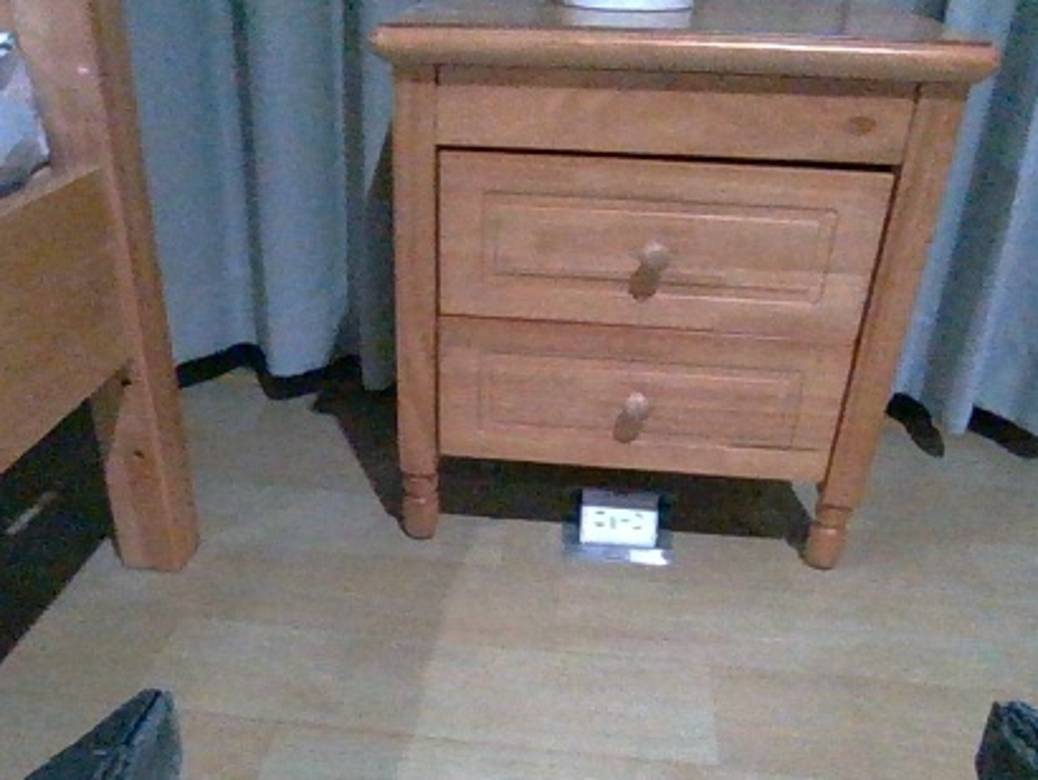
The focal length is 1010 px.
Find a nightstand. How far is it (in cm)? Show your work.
Position in the image: (669, 216)
Edge pixels: (397, 251), (915, 290)
Span in pixels = √((915 − 397)² + (290 − 251)²) = 519 px
Actual span ≈ 43.9 cm
Distance = focal length × actual span ÷ span in pixels = 1010 × 43.9 ÷ 519 = 85.4 cm
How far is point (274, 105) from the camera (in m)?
1.063
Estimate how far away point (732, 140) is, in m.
0.797
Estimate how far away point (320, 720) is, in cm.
83.3
